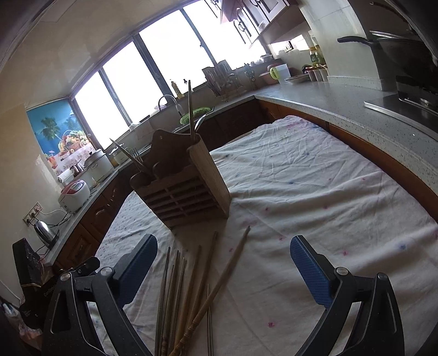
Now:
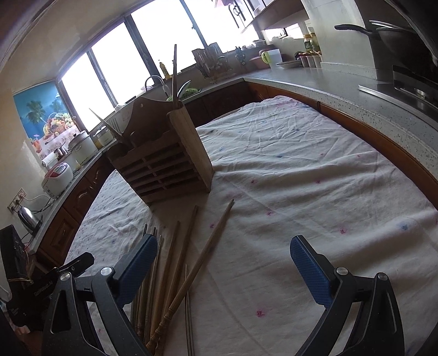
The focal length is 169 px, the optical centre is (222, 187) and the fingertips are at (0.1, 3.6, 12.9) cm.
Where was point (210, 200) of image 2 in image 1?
[228, 226]
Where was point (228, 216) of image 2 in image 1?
[245, 241]
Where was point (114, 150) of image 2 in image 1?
[137, 179]
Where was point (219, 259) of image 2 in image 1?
[237, 279]
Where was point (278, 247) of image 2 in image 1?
[287, 269]
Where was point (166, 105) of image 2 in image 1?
[185, 139]
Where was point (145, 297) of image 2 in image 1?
[170, 312]
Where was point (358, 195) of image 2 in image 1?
[361, 218]
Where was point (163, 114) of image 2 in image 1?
[183, 148]
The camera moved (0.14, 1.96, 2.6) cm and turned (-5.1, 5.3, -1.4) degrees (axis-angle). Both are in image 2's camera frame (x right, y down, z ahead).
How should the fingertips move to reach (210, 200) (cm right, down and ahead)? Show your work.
Same point in image 1: (228, 226)
Lens distortion: too large to triangulate
Depth: about 24.2 cm
Right of the camera: about -1.6 cm
Down from the camera: about 2.0 cm
From the fingertips = (right, down, depth) - fingertips = (-1.6, 2.0, 24.2) - (0.1, 3.6, 12.9) = (-1.7, -1.6, 11.3) cm
If I closed now, would that point be between the fingertips? no
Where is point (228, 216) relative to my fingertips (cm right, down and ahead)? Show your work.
Same point in image 1: (245, 241)
Lens distortion: small
Without the rotation = (245, 241) rotated by (5.1, -5.3, 1.4) degrees = (228, 225)
Parallax in y = 225 - 216 = 9 px, too small to triangulate
Depth: about 20.8 cm
Right of the camera = (x - centre x) * depth / focal length = (228 - 222) * 20.8 / 169 = 0.7 cm
Down from the camera = (y - centre y) * depth / focal length = (216 - 187) * 20.8 / 169 = 3.6 cm
From the fingertips = (right, down, depth) - fingertips = (0.7, 3.6, 20.8) - (0.1, 3.6, 12.9) = (0.6, 0.0, 7.9) cm
If I closed now, would that point be between the fingertips? no
